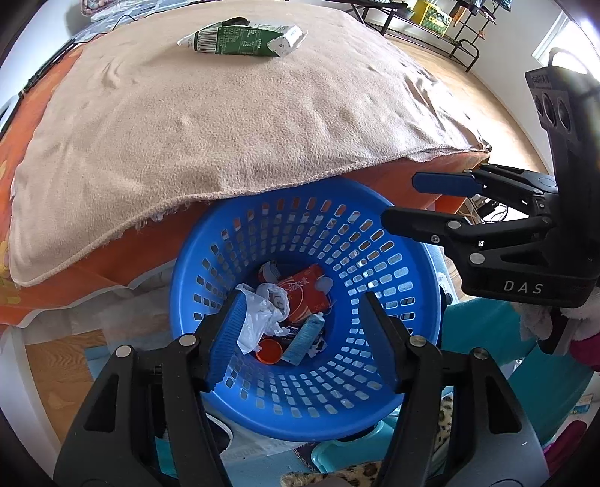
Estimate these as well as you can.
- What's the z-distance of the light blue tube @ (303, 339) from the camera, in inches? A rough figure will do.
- 14in.
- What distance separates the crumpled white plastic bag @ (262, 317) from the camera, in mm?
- 325mm.
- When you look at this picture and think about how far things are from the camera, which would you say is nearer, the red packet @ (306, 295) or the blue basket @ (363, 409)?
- The blue basket.
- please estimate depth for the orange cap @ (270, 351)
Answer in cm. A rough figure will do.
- 36cm.
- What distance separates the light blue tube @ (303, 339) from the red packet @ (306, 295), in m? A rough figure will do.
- 0.08m.
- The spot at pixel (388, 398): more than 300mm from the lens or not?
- No.
